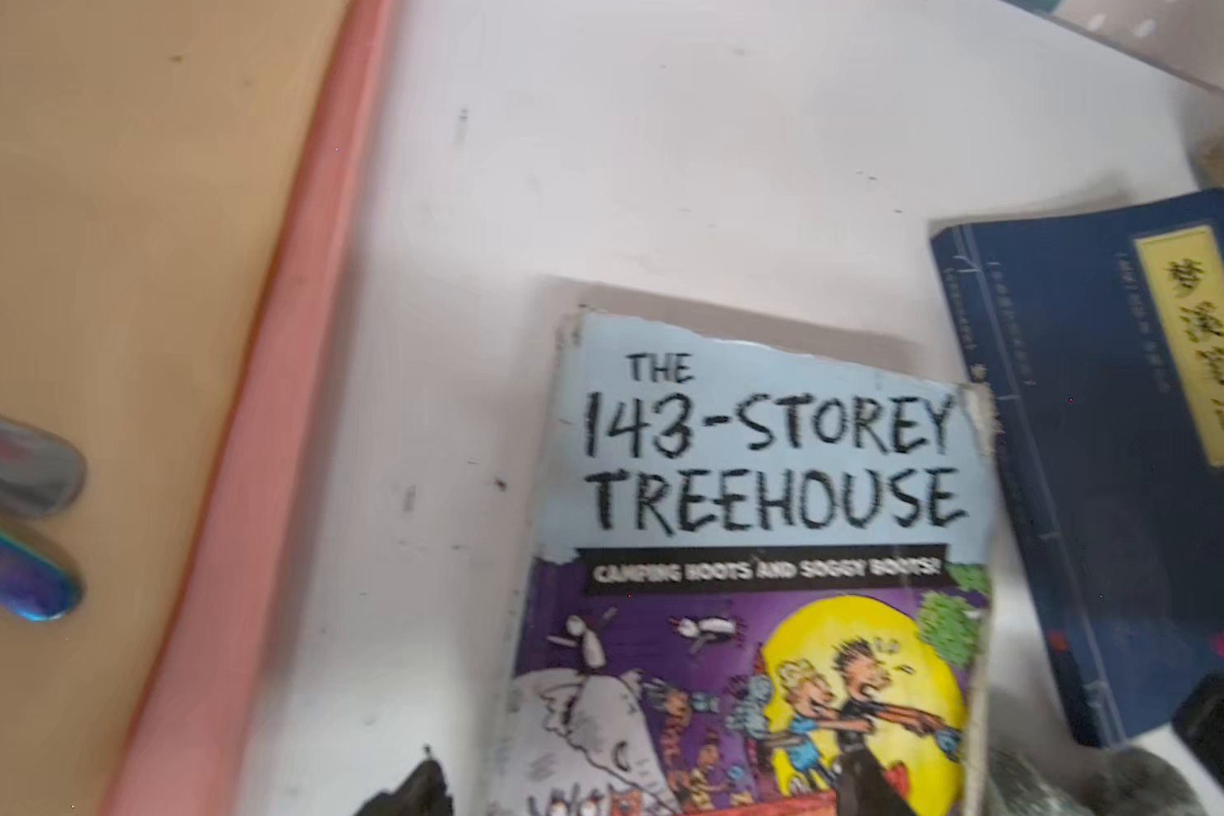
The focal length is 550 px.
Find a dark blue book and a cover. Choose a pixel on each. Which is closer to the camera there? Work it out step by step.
Dark blue book: pixel (1167, 482), depth: about 21.5 cm
Cover: pixel (756, 609), depth: about 14.9 cm
Depths: 14.9 < 21.5
Closer to the camera: cover
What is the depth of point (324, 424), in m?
0.155
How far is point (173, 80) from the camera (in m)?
0.152
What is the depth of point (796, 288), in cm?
20.5
